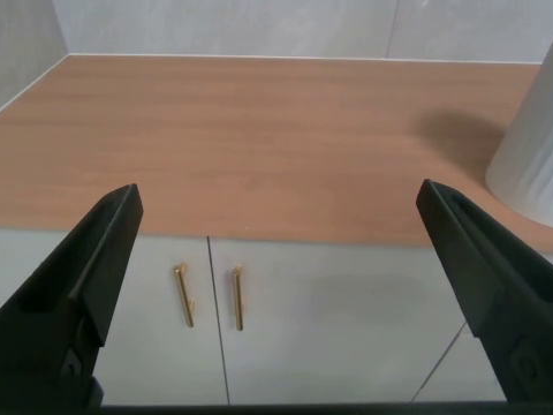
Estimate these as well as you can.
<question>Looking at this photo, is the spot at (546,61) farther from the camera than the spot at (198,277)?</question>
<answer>No.</answer>
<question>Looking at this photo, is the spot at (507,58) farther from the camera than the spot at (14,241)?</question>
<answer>Yes.</answer>
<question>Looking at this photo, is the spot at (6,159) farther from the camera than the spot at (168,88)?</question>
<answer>No.</answer>
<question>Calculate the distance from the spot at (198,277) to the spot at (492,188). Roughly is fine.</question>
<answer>approx 43cm</answer>
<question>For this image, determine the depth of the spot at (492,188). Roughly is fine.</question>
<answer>It's about 53cm away.</answer>
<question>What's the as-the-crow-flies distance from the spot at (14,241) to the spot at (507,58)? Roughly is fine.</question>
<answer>Looks like 108cm.</answer>
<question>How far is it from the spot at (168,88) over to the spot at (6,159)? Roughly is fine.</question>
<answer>Somewhere around 33cm.</answer>
